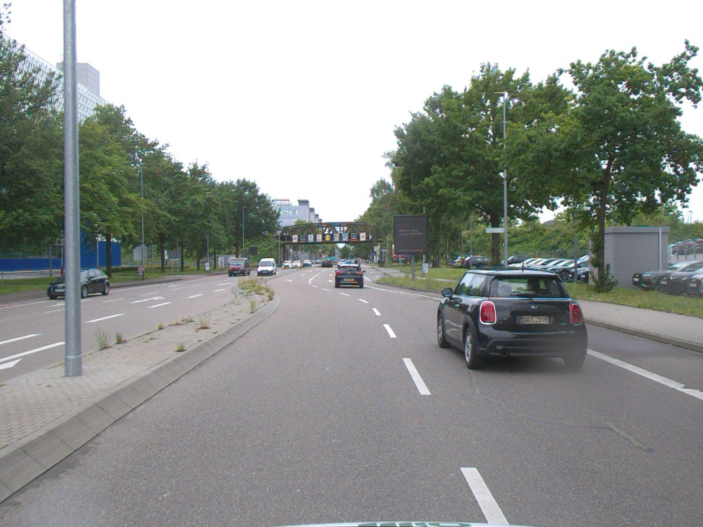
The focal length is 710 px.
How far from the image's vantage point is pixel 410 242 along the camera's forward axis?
51241 mm

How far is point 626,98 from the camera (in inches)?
1003

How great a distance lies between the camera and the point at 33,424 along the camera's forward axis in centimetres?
584

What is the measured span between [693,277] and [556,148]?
678 centimetres

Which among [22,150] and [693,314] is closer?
[693,314]

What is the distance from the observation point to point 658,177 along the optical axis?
24211mm

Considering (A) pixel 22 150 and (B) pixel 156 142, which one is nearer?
(A) pixel 22 150

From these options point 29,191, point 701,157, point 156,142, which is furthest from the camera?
point 156,142

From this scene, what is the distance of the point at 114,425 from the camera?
6420 mm

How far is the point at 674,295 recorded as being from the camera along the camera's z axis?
24.2m

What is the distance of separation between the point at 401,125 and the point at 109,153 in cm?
2753

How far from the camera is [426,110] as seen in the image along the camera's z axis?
43504mm

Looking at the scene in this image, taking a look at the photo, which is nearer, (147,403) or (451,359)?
(147,403)

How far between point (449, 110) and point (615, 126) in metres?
20.2

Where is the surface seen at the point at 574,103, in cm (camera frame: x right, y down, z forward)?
(880, -599, 2761)

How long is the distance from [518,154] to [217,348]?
18103 mm

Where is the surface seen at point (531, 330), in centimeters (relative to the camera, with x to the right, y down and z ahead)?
(236, 83, 922)

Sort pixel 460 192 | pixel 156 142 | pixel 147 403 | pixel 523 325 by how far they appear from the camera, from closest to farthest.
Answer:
1. pixel 147 403
2. pixel 523 325
3. pixel 460 192
4. pixel 156 142

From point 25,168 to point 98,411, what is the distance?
3984cm

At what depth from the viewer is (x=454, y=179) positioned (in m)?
52.3

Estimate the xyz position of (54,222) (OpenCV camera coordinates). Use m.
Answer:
(-22.54, -2.94, 54.69)

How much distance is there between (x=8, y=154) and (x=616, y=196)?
33.7 m

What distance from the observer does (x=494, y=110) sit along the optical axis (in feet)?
153
